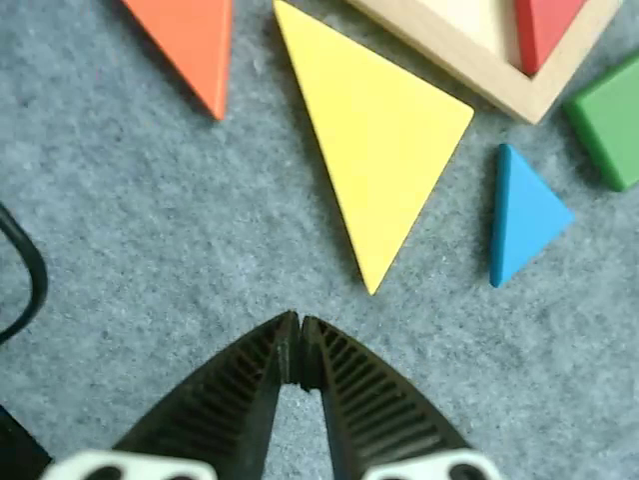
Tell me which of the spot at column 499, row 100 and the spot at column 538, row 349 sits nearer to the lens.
The spot at column 499, row 100.

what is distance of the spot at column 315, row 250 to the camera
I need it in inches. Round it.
6 in.

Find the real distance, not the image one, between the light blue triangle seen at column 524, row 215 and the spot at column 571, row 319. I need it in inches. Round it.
2 in.

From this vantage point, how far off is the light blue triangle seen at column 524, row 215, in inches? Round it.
6 in.

